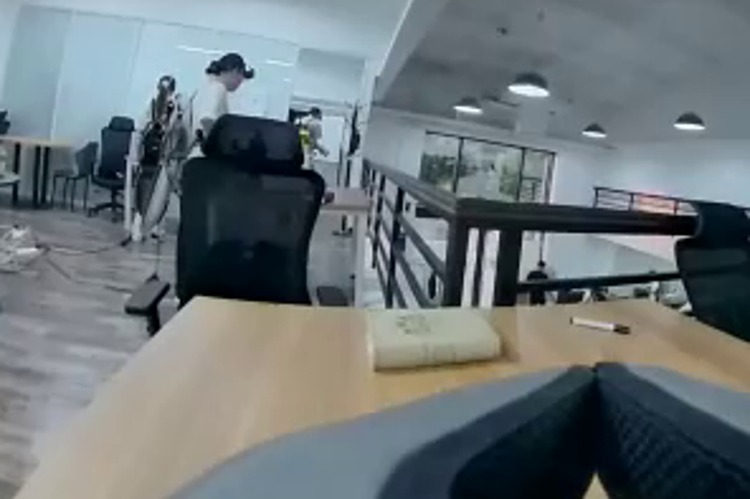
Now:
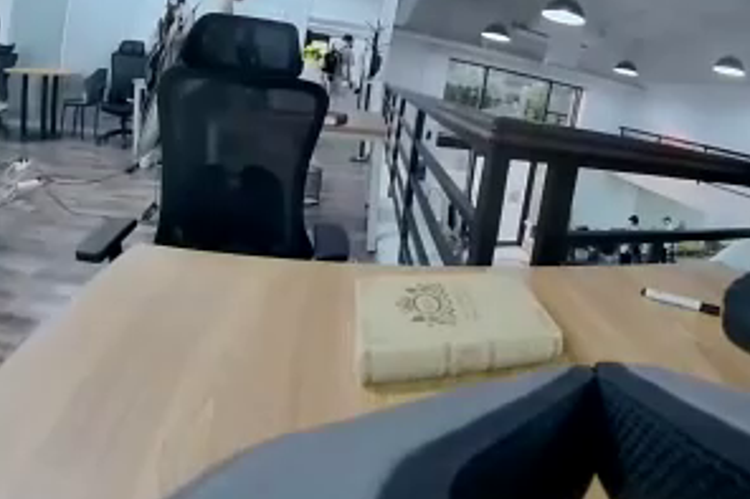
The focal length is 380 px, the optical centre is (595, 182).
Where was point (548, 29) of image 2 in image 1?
[517, 100]
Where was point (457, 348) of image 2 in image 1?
[433, 346]
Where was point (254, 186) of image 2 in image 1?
[264, 258]
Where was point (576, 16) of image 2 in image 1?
[540, 89]
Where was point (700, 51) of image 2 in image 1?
[661, 110]
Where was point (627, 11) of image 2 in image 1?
[591, 77]
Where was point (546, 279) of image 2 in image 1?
[500, 316]
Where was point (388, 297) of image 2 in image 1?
[388, 321]
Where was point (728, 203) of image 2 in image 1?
hidden
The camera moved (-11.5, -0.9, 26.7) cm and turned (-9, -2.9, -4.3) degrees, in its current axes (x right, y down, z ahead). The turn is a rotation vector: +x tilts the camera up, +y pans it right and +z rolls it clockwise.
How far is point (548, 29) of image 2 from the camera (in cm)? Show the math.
Match in image 1: (517, 100)
Lens distortion: small
Corrected for the turn = (517, 100) rotated by (9, 2.9, 4.3) degrees = (542, 31)
Disparity in x = 542 − 548 = -6 px, too small to triangulate
Estimated depth ≈ 635.6 cm
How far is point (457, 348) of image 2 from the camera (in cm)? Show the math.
Match in image 1: (433, 346)
Lens distortion: too large to triangulate
Estimated depth ≈ 36.5 cm
